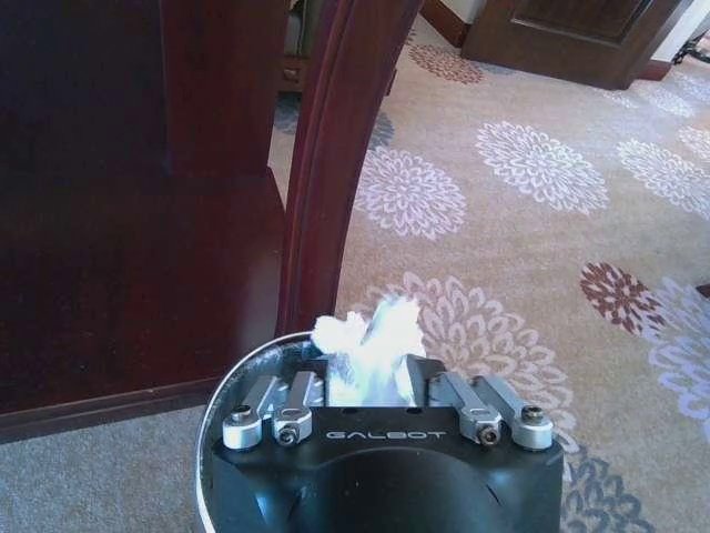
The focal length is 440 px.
Question: Need the farther of the surface at (150, 418) and the surface at (71, 169) from the camera.
Answer: Probably the surface at (71, 169).

Question: Measure the surface at (315, 277) to the surface at (318, 124), straight line.
Answer: Around 16.7 centimeters, point to point.

Question: What is the distance between the camera and the surface at (509, 118)?
Answer: The surface at (509, 118) sits about 147.1 centimeters away.

